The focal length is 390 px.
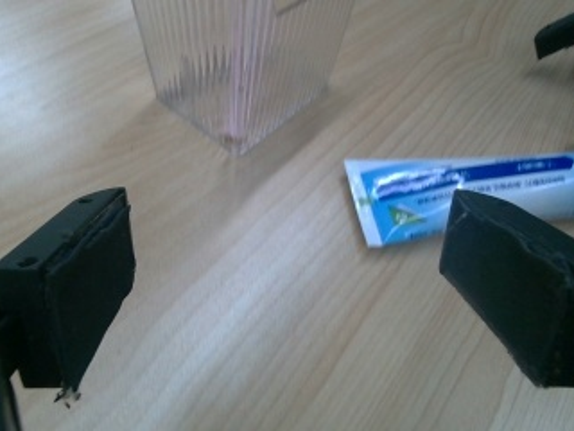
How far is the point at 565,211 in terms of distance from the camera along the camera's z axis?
22.3 cm

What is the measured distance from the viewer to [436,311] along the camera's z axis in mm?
200

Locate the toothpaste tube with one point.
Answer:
[494,184]

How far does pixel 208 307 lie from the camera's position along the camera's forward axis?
18.5cm

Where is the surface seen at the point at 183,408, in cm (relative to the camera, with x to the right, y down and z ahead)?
(-4.3, 8.1, 16.0)

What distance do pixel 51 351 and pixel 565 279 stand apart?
0.293 feet

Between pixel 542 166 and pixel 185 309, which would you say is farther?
pixel 542 166

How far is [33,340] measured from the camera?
0.214ft

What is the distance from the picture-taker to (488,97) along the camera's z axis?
30.3 cm

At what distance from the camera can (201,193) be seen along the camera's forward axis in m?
0.221

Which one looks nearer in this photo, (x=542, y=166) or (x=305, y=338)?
(x=305, y=338)

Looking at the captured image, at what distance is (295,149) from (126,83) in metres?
0.128

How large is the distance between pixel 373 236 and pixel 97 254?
157mm

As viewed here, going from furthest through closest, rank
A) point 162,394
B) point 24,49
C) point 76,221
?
point 24,49, point 162,394, point 76,221

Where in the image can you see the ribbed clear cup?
[244, 67]

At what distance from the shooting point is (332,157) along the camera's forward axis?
0.249 metres

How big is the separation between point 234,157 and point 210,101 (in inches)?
1.47

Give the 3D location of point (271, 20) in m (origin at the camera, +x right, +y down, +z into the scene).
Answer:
(-0.007, -0.088, 0.176)

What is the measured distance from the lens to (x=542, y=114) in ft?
0.987
